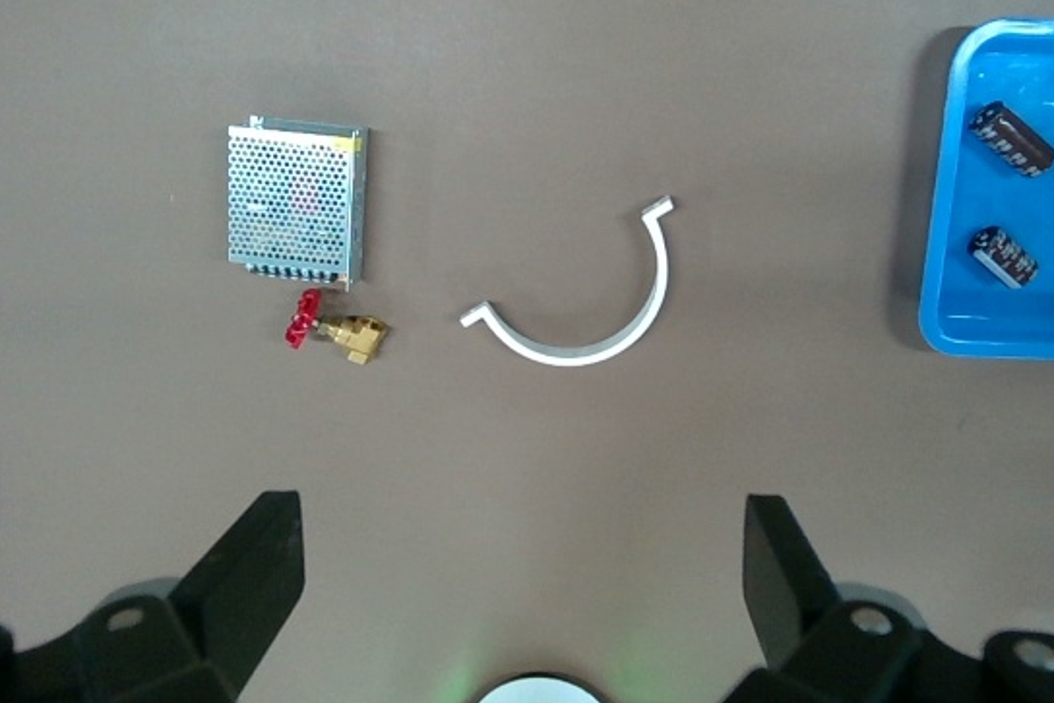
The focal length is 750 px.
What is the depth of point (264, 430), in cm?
67.4
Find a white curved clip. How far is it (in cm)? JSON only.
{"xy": [613, 345], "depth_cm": 62.6}
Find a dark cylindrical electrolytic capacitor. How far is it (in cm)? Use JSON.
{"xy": [1004, 132], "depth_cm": 56.0}
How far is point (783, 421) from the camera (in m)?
0.66
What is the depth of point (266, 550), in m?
0.13
